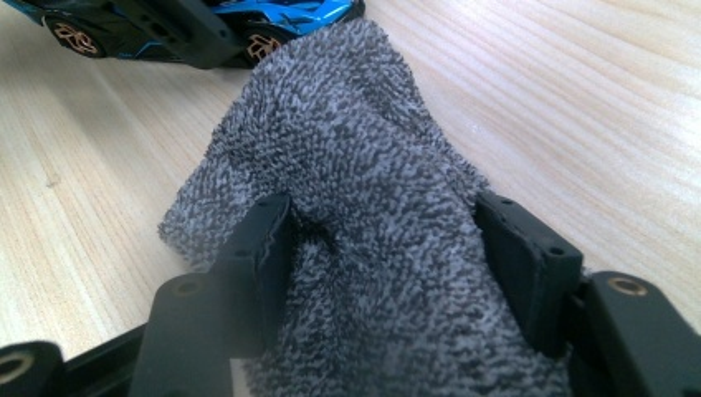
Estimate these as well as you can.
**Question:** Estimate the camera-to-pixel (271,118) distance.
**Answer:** about 9.5 centimeters

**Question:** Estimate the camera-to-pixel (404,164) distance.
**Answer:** about 8.6 centimeters

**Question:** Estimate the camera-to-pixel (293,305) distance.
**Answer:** about 8.5 centimeters

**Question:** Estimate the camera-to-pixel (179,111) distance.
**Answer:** about 14.8 centimeters

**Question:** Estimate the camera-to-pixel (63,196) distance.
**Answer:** about 13.5 centimeters

